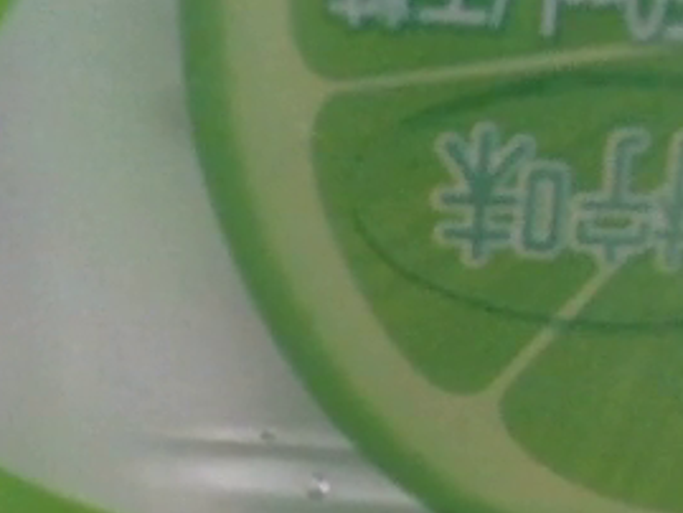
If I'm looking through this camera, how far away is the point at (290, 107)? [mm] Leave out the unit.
49
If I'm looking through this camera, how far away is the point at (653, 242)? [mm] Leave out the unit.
51
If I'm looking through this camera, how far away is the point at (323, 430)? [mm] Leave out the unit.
51
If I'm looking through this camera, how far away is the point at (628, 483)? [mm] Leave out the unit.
52
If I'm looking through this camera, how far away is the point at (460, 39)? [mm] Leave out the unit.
49
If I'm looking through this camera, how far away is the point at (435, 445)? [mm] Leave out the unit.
51
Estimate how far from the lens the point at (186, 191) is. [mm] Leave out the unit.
50
